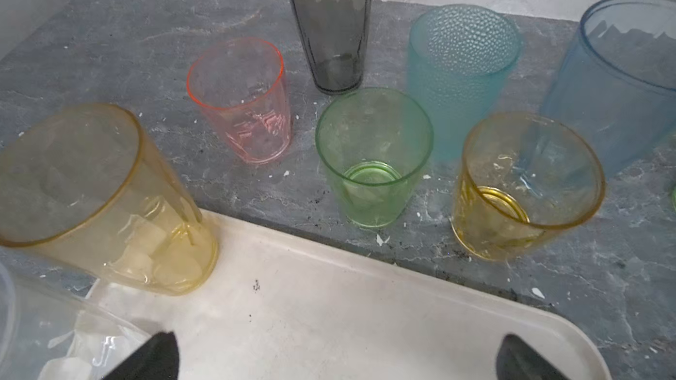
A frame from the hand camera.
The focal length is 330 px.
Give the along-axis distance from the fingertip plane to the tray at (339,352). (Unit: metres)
0.093 metres
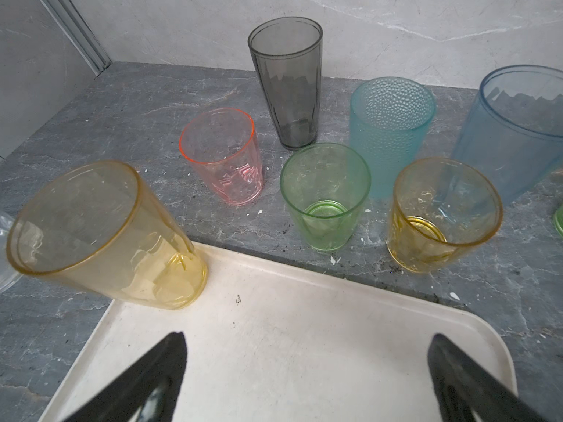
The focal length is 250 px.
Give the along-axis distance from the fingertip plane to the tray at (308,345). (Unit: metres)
0.091 metres
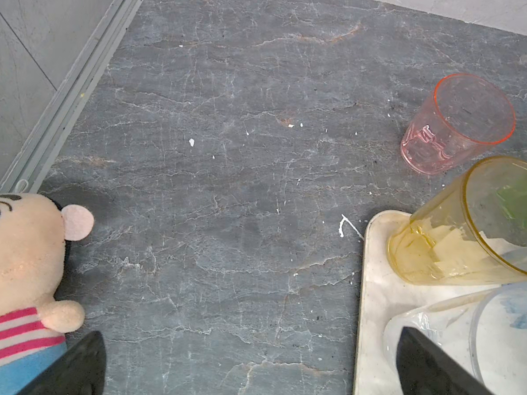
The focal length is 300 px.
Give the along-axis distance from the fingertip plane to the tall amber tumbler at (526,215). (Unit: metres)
0.135 metres
